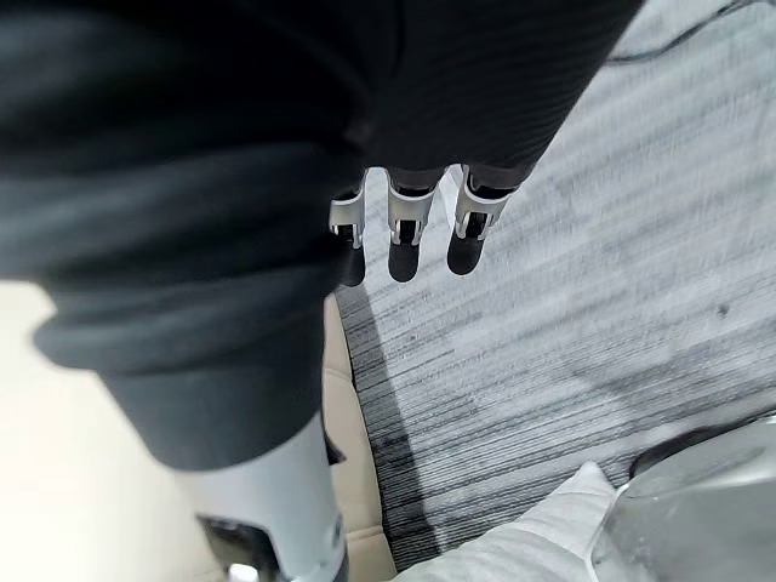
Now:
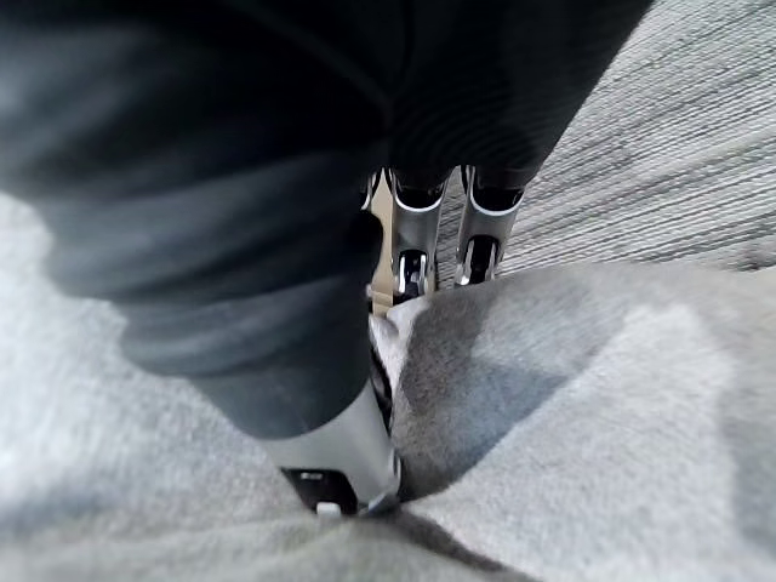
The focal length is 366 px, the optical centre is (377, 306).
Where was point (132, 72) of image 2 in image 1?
on the gripper
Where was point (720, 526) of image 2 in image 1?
out of view
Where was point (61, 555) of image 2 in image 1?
out of view
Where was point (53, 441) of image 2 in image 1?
out of view
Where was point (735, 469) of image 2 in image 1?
out of view
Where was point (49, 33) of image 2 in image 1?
on the gripper
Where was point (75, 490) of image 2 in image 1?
out of view
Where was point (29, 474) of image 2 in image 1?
out of view
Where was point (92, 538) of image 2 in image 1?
out of view
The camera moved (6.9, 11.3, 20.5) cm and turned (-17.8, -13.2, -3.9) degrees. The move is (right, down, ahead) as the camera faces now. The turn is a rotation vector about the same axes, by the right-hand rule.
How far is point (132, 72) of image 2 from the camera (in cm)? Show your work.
In image 1: it moves with the camera, so can't triangulate
Depth by eye ≈ 3.5 cm
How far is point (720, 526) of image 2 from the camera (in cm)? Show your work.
In image 1: out of view, so can't triangulate
Depth by eye ≈ 7.4 cm
